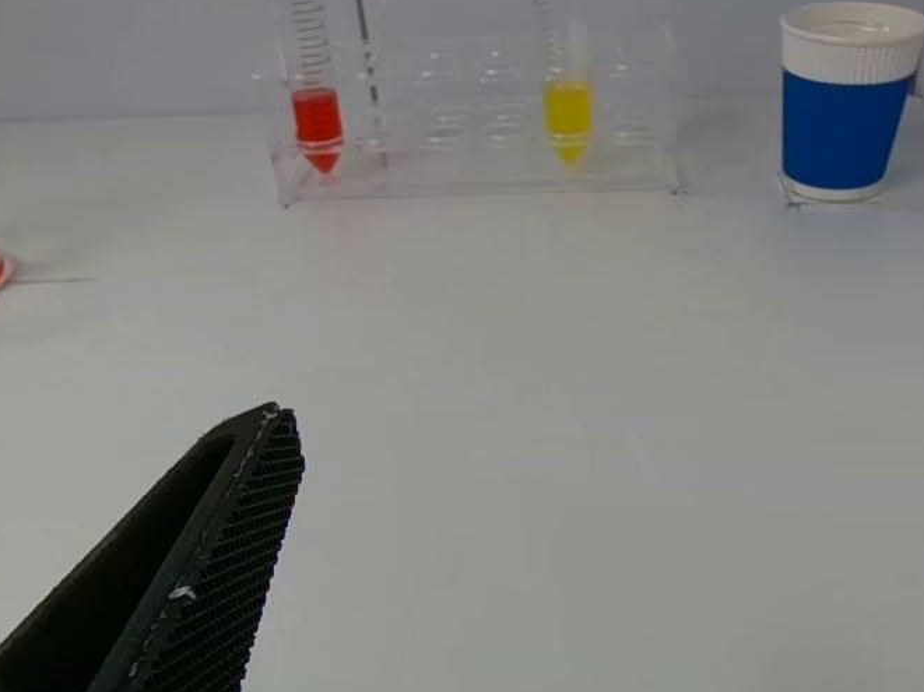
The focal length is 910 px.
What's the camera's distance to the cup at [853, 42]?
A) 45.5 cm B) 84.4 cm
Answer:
A)
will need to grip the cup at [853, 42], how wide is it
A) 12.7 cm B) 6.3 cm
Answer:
B)
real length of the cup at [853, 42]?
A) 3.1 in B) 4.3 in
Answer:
B)
